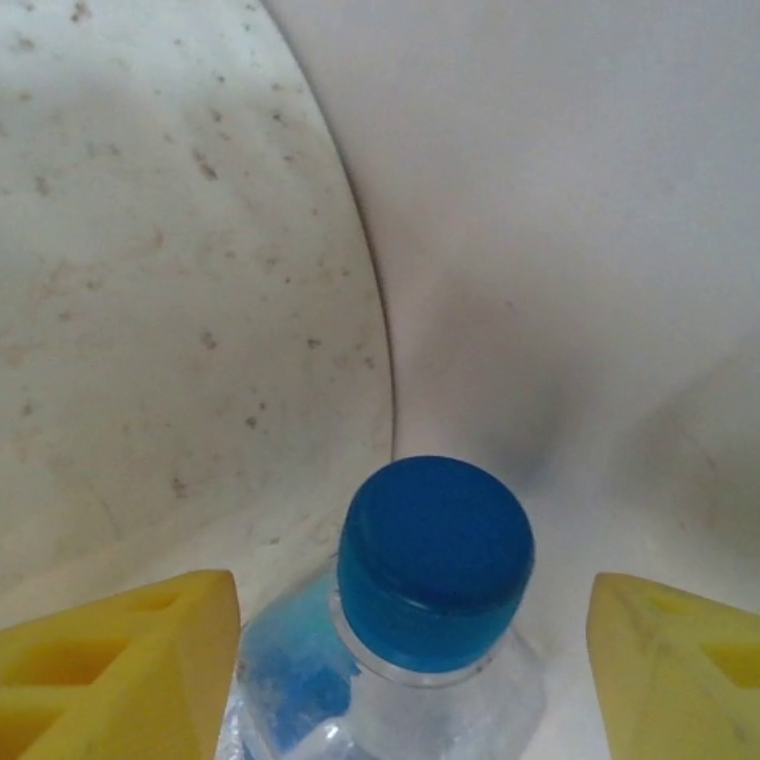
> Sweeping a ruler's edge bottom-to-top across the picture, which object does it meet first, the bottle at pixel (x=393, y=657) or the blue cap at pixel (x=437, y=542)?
the bottle
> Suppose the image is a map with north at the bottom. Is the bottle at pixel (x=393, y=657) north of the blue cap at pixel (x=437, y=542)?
yes
